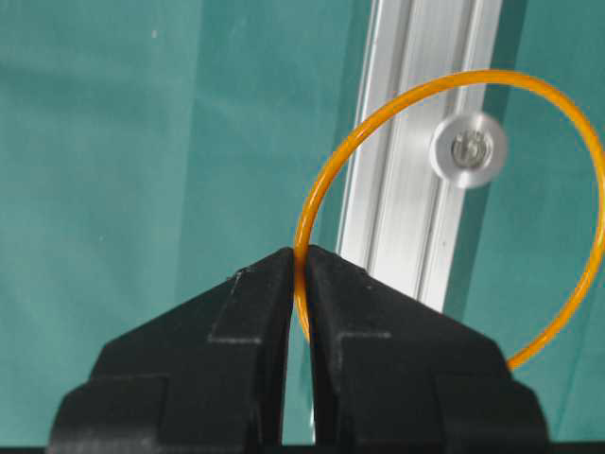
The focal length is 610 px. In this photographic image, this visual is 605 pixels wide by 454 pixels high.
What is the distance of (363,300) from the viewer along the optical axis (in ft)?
0.34

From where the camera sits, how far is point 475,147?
0.864ft

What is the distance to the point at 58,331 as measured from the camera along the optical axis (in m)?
0.35

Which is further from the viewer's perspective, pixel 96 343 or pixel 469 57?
pixel 96 343

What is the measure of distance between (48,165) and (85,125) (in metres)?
0.03

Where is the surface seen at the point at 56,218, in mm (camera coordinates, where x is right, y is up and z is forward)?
(-132, 9, 333)

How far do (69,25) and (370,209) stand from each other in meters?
0.18

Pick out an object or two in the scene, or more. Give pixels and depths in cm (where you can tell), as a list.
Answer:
- rubber [377, 123]
- rail [416, 162]: 30.2 cm

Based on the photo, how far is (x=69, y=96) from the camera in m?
0.31

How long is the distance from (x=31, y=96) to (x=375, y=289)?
0.873 ft

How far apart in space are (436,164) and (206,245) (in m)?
0.14

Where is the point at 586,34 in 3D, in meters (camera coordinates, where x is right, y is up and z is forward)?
(0.147, 0.103, 0.312)

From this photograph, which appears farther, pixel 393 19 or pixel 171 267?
pixel 171 267

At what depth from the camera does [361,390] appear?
0.07 meters

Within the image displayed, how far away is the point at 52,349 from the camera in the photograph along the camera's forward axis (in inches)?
14.10

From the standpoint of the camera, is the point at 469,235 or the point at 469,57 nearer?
the point at 469,57

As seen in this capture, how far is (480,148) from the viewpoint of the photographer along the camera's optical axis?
263mm

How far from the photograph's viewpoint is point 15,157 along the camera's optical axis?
0.32 meters
